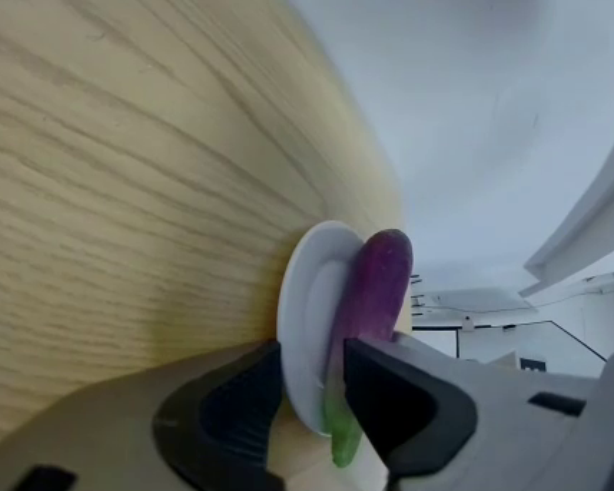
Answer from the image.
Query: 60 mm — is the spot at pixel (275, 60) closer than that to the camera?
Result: No
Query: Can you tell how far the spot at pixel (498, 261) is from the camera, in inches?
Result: 42.2 in
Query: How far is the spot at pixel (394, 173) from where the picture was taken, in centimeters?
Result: 45.0 cm
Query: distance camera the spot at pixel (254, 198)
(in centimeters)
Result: 11.1 cm
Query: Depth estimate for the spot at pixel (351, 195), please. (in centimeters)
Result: 21.7 cm
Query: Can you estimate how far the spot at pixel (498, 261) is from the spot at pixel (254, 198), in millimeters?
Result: 1562 mm
